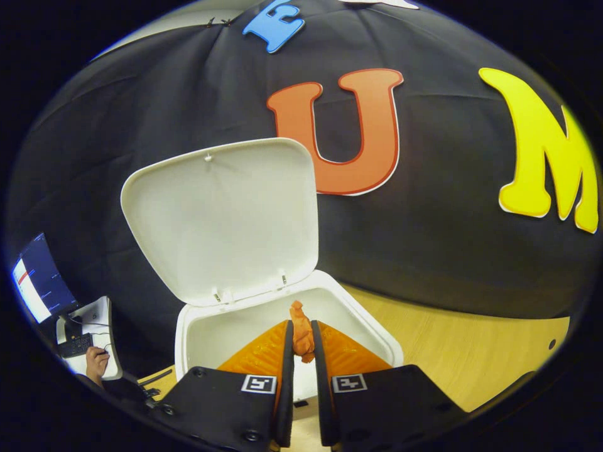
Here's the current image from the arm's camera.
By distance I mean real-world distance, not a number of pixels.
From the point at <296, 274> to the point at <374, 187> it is 267 millimeters.
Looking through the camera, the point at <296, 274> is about 270 millimeters away.
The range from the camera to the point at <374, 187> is 397 millimeters.
